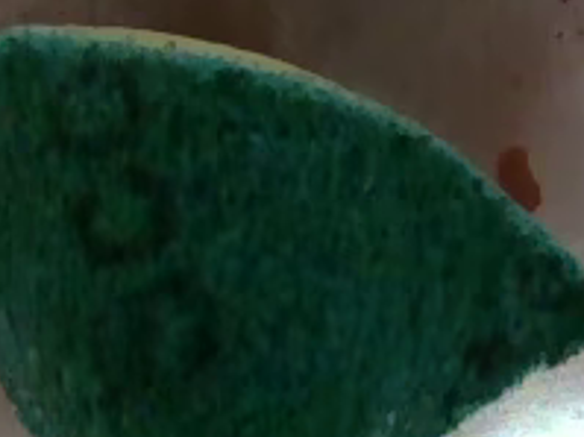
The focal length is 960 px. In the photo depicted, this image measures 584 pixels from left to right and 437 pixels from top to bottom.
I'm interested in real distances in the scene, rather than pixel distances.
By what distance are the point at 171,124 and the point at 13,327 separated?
0.022 metres

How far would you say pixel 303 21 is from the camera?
10.7 centimetres

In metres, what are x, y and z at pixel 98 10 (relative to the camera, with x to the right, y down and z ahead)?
(-0.021, -0.023, 0.104)

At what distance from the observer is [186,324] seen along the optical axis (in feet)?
0.248

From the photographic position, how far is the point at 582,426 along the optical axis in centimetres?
12.0

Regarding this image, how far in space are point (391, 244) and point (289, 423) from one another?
0.017 metres

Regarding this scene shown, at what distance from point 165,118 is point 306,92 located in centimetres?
1.2

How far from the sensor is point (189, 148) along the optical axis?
76 millimetres

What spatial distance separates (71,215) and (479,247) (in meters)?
0.035

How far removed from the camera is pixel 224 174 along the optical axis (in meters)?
0.076

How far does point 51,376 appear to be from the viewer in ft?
0.257

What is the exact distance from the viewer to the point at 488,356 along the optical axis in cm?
8.6

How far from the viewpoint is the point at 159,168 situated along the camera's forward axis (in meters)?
0.076

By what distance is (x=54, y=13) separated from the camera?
103mm

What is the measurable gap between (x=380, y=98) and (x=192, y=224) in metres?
0.041

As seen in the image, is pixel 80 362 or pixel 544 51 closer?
pixel 80 362

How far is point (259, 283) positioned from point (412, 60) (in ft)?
0.143

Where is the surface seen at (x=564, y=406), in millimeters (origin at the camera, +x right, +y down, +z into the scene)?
(33, 23, 119)

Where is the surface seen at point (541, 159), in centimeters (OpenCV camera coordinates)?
(2.9, -0.7, 11.4)
